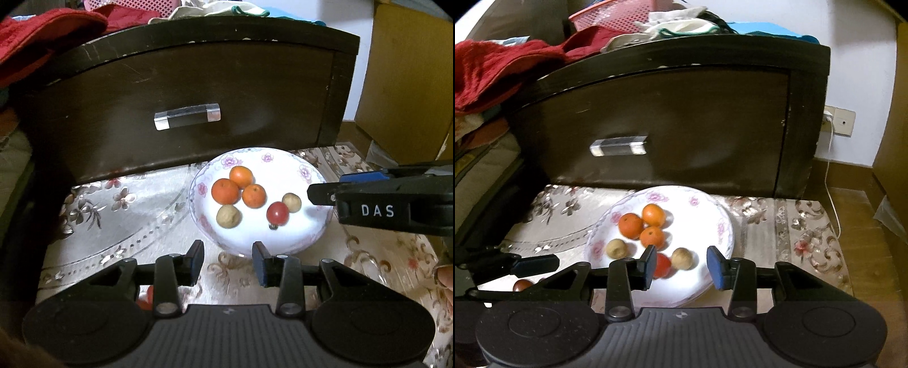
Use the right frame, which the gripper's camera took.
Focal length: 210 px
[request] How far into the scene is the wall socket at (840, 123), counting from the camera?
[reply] 50.4 centimetres.
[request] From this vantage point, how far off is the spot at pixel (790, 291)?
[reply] 6.3 centimetres.
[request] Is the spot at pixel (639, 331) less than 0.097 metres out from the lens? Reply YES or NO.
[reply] YES.
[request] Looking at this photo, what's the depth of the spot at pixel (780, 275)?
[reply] 7.7 centimetres.
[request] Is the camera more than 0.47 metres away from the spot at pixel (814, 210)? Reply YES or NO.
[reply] NO.
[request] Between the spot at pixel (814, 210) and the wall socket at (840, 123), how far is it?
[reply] 47.9 centimetres.
